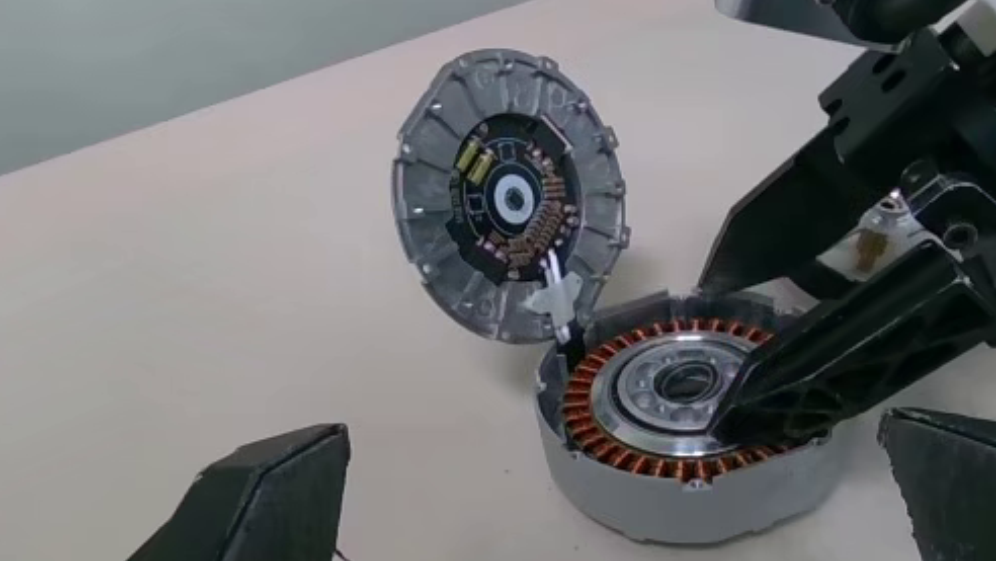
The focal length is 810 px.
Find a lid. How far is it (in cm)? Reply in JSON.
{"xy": [509, 181], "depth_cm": 22.1}
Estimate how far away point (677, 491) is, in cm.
18.7
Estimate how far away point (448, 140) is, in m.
0.209
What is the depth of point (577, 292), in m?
0.229
